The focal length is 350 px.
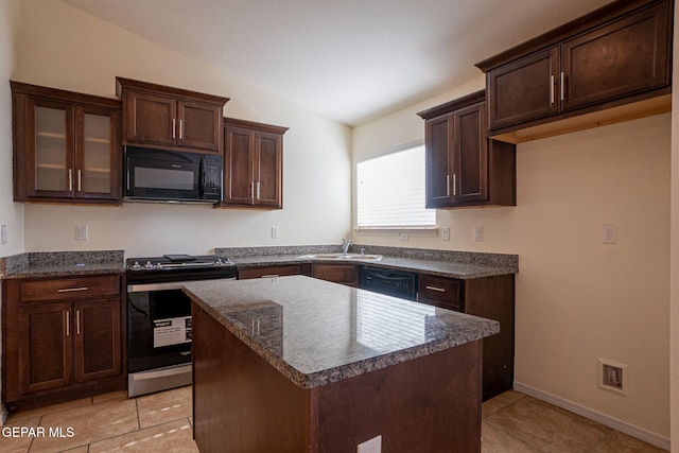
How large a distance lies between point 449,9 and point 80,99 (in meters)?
2.82

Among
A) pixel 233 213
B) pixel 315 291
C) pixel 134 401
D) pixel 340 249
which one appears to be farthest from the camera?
pixel 340 249

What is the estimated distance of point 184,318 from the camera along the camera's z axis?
2.78 metres

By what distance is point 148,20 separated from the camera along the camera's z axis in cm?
297

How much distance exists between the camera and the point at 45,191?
8.66 feet

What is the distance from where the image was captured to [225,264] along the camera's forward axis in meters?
3.05

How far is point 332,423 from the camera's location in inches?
30.6

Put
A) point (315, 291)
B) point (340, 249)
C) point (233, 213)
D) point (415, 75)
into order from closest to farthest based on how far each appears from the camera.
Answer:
point (315, 291) < point (415, 75) < point (233, 213) < point (340, 249)

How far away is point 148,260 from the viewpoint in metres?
3.04

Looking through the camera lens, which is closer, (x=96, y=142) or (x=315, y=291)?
(x=315, y=291)

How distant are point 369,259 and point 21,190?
2.88 m

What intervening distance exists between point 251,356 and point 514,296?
7.65ft

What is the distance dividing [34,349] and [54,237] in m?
0.96

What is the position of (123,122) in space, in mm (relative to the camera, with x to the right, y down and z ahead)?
(-1733, -834, 2793)

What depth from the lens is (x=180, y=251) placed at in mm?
3422

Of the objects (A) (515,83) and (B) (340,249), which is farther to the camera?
(B) (340,249)

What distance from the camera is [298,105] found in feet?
13.6

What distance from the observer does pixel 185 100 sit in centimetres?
302

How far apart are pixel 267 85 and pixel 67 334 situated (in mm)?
2898

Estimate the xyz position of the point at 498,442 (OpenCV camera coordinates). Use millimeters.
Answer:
(943, 1287, 2070)

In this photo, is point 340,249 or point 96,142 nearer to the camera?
point 96,142

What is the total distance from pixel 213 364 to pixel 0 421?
1.86 m

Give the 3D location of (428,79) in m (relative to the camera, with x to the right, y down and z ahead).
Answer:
(0.80, -1.33, 3.13)
